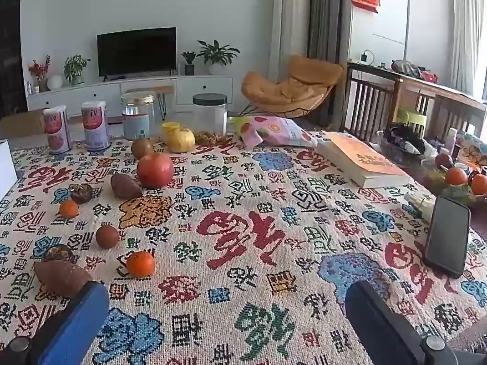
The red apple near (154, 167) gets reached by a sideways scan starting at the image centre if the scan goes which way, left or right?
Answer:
Left.
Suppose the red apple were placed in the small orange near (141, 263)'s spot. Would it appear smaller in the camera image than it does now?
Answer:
No.
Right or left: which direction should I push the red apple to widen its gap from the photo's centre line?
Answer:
Left.
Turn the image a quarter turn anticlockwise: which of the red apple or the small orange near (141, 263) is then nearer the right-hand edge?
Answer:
The small orange.
